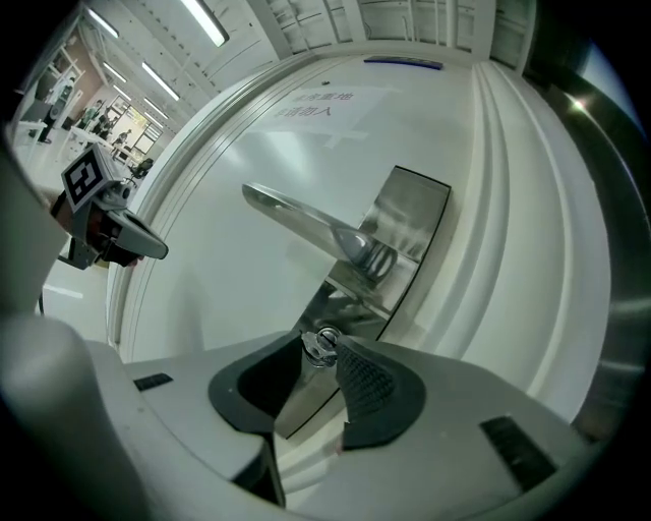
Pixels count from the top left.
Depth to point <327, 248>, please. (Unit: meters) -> That's 0.094 m.
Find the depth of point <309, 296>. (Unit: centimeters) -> Close to 15.2 cm.
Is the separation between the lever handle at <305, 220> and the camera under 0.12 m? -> Yes.
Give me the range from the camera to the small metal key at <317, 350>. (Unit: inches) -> About 5.2 in.
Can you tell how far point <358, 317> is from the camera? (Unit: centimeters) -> 12.7 cm from the camera.
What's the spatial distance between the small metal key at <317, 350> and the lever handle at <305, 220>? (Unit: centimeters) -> Somewhere around 11.8 cm.
